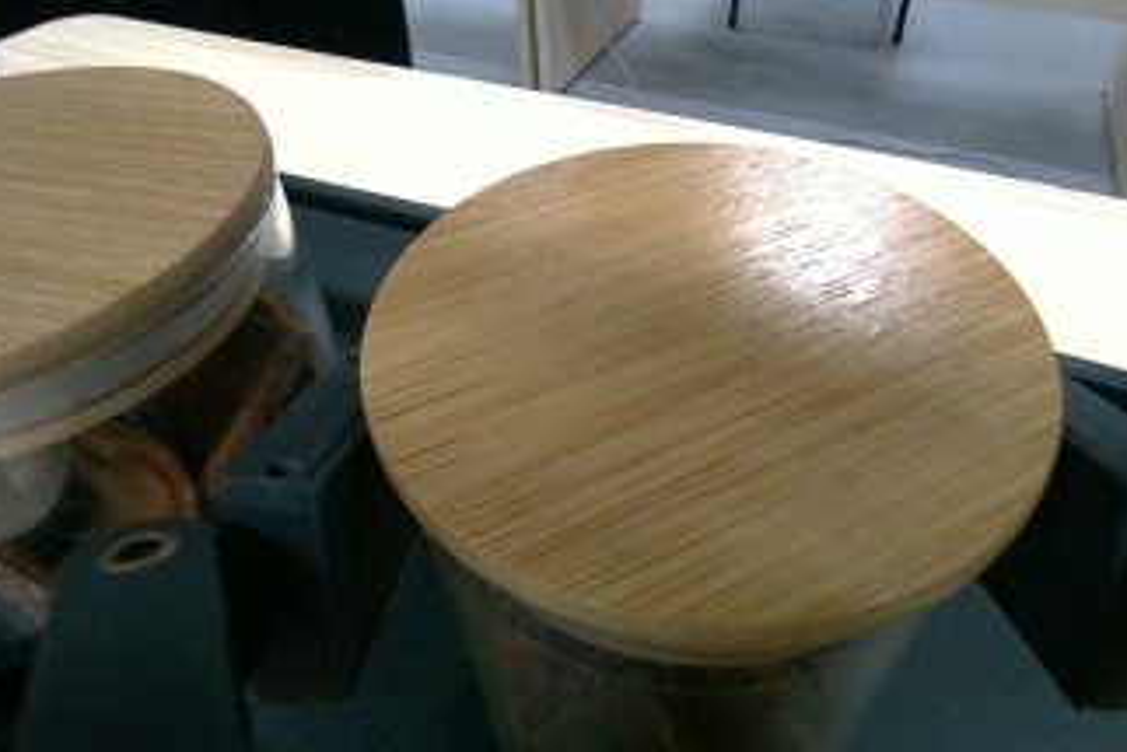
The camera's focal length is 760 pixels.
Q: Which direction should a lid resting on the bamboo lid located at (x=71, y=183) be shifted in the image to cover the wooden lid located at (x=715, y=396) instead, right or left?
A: Right
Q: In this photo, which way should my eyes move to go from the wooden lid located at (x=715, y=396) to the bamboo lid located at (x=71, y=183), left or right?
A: Left
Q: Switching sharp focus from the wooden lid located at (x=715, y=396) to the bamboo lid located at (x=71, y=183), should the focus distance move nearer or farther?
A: Farther
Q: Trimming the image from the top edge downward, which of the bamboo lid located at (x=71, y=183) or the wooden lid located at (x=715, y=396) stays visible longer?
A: The wooden lid
